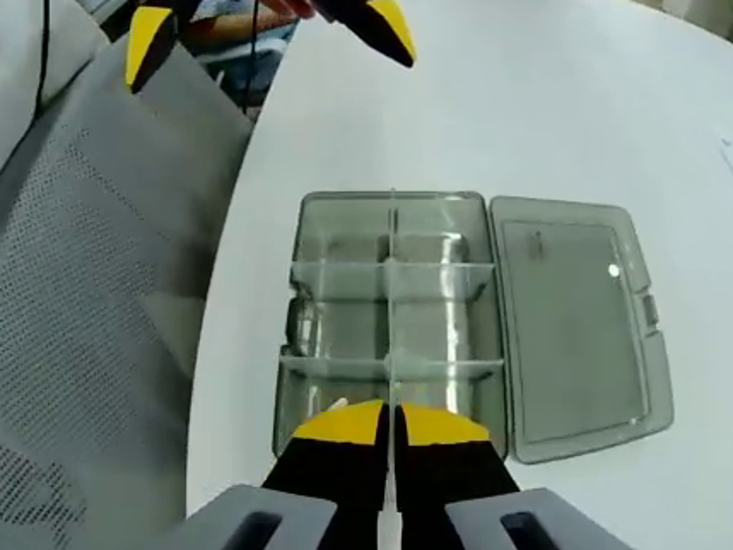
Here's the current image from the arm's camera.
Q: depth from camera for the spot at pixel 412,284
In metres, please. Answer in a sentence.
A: Seen from the camera, the spot at pixel 412,284 lies at a depth of 0.229 m.
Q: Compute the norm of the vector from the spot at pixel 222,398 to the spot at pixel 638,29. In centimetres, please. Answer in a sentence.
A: The distance of the spot at pixel 222,398 from the spot at pixel 638,29 is about 80.4 cm.
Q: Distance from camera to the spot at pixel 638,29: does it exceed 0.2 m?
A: Yep.
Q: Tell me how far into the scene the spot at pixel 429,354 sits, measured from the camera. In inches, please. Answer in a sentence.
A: The distance between the lens and the spot at pixel 429,354 is 8.7 in.
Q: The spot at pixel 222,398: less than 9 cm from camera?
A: Nope.
